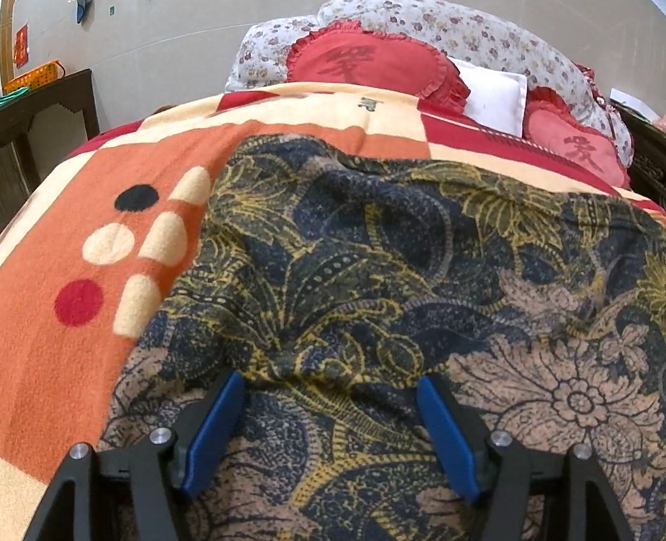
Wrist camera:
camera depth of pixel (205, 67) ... 94.9 cm
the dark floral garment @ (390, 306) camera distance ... 11.9 cm
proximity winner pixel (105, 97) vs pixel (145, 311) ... pixel (145, 311)
